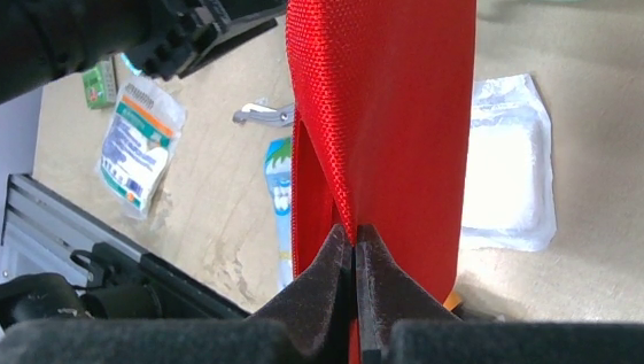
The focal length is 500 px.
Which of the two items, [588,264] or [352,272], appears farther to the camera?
[588,264]

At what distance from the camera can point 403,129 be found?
0.465ft

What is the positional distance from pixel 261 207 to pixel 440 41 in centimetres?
31.3

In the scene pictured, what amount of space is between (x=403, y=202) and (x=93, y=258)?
481mm

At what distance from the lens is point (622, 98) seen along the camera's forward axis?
0.28 m

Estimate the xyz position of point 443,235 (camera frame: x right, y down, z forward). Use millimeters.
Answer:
(46, 20, 185)

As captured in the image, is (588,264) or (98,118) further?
(98,118)

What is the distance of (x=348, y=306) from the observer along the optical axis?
94 millimetres

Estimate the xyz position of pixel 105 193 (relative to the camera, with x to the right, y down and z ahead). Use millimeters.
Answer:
(-235, 13, 561)

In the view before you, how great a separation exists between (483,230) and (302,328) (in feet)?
0.88

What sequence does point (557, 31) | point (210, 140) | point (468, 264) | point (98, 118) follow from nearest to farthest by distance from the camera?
point (557, 31) → point (468, 264) → point (210, 140) → point (98, 118)

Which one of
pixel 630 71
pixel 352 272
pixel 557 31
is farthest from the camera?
pixel 557 31

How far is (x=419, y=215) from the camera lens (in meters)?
0.17

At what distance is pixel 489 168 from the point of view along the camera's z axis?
1.033 ft

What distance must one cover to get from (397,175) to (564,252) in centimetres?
20.5

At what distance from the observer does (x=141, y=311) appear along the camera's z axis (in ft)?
1.57

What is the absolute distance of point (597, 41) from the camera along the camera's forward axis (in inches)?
11.10

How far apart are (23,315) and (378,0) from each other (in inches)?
15.76

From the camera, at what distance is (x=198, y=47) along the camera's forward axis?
279 millimetres

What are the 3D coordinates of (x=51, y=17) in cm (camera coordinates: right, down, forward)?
(-12.3, -7.5, 23.6)

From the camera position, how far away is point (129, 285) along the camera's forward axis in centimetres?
49.8

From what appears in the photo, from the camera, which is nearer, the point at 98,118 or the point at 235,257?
the point at 235,257

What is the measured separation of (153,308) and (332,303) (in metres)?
0.45
